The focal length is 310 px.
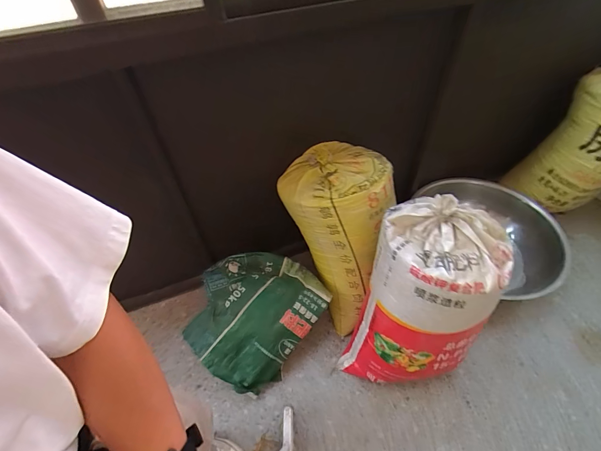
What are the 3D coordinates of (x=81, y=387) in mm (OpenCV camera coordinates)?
(-193, 143, 276)

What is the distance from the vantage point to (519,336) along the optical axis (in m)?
1.26

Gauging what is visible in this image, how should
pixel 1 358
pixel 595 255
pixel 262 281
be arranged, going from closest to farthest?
pixel 1 358
pixel 262 281
pixel 595 255

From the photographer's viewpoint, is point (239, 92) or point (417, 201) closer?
point (417, 201)

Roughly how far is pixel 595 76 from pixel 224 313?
1.81m

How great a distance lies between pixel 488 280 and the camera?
81.6 centimetres

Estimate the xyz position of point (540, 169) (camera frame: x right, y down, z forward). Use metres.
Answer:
(1.164, -0.271, 1.515)

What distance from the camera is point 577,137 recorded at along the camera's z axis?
1362 mm

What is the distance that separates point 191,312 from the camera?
138.5 cm

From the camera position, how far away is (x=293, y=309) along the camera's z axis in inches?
45.53

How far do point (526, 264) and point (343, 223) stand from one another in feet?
3.28

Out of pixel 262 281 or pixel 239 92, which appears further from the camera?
pixel 262 281

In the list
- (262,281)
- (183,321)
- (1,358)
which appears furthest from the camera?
(183,321)

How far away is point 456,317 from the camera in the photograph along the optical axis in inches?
33.67

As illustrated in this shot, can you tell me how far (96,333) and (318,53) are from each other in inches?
37.59

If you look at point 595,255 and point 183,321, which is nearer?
point 183,321

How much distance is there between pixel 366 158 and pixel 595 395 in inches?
46.87

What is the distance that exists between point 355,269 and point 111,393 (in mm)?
948

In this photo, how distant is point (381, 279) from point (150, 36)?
34.61 inches

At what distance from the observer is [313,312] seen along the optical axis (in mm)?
1168

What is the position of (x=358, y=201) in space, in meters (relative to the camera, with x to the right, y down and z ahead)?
(0.192, -0.079, 1.029)

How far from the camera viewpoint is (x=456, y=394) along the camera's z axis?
1158 millimetres

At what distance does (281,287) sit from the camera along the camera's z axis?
117.9 cm
